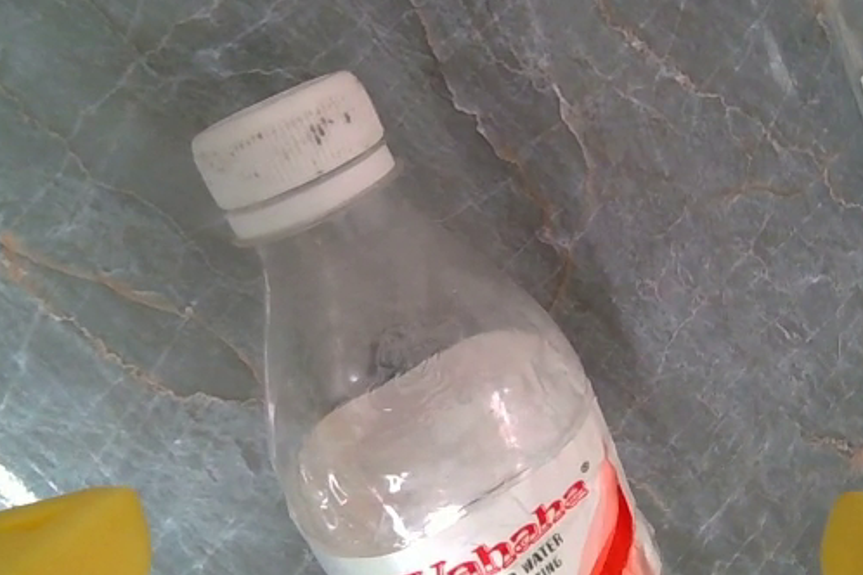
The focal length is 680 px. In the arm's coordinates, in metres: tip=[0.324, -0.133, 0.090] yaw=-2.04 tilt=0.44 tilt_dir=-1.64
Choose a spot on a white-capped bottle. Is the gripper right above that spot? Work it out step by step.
White-capped bottle: at (446, 459)
Going straight down, the gripper lands at: (431, 447)
Gap right in the picture ~ 0.002 m
Gap up in the picture ~ -0.002 m
Picture right, in the arm's axes = (cos(yaw), sin(yaw)) = (cos(-2.04), sin(-2.04)) = (-0.452, -0.892)
Picture up, in the arm's axes = (-sin(yaw), cos(yaw)) = (0.892, -0.452)
Move = gap right * picture right + gap up * picture up = 0.002 * (-0.452, -0.892) + (-0.002) * (0.892, -0.452) = (-0.003, -0.001) m
Target = tip + move = (0.324, -0.133) + (-0.003, -0.001) = (0.321, -0.134) m
Length of the move = sqrt((-0.003)**2 + (-0.001)**2) = 0.003 m
Lined up (within 0.02 m)? 0.003 < 0.02, so yes
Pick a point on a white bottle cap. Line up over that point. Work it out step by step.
White bottle cap: at (285, 161)
Going straight down, the gripper lands at: (431, 447)
Gap right in the picture ~ -0.017 m
Gap up in the picture ~ 0.047 m
Picture right, in the arm's axes = (cos(yaw), sin(yaw)) = (cos(-2.04), sin(-2.04)) = (-0.452, -0.892)
Picture up, in the arm's axes = (-sin(yaw), cos(yaw)) = (0.892, -0.452)
Move = gap right * picture right + gap up * picture up = -0.017 * (-0.452, -0.892) + 0.047 * (0.892, -0.452) = (0.050, -0.006) m
Target = tip + move = (0.324, -0.133) + (0.050, -0.006) = (0.374, -0.139) m
Length of the move = sqrt(0.050**2 + (-0.006)**2) = 0.050 m
Lined up before the move (within 0.02 m)? 0.050 >= 0.02, so no
